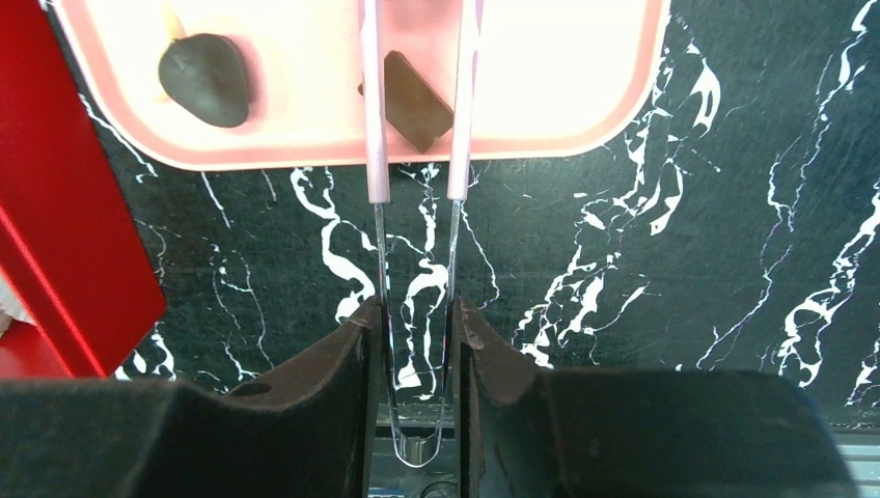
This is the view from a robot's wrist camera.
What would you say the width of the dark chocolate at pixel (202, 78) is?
about 3.0 cm
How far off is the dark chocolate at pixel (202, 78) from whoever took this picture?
about 16.1 cm
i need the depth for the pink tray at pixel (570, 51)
about 17.8 cm
